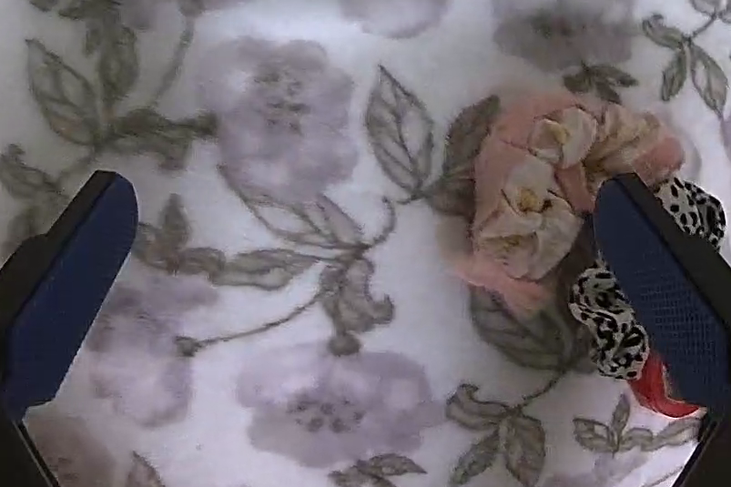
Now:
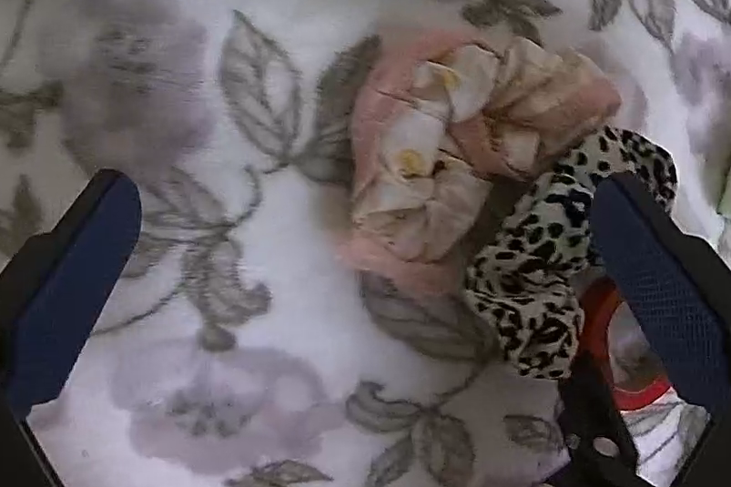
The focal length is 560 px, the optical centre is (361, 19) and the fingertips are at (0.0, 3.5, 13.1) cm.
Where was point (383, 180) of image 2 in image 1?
[504, 212]
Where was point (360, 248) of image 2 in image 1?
[479, 267]
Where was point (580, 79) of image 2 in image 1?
[657, 138]
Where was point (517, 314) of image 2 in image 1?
[613, 321]
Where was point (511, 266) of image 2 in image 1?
[607, 284]
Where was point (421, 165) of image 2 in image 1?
[534, 201]
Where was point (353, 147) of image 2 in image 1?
[476, 185]
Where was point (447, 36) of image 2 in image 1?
[553, 99]
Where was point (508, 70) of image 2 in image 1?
[605, 128]
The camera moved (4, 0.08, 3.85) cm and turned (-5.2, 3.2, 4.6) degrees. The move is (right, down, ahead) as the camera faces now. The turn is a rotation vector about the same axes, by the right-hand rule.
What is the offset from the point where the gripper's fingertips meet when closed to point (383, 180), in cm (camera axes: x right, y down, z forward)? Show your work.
Match in image 1: (504, 212)
Lens distortion: too large to triangulate
Estimated depth ≈ 16.4 cm
Right of the camera ≈ 0.7 cm
Down from the camera ≈ 4.9 cm
From the fingertips = (right, down, depth) - fingertips = (0.7, 4.9, 16.4) - (0.0, 3.5, 13.1) = (0.7, 1.4, 3.3) cm
Would the fingertips close on that exact spot? no
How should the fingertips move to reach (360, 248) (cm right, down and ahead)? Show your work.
Match in image 1: (479, 267)
Lens distortion: too large to triangulate
Estimated depth ≈ 16.1 cm
Right of the camera ≈ 0.0 cm
Down from the camera ≈ 7.0 cm
From the fingertips = (right, down, depth) - fingertips = (0.0, 7.0, 16.1) - (0.0, 3.5, 13.1) = (0.0, 3.5, 3.0) cm
Would the fingertips close on that exact spot? no
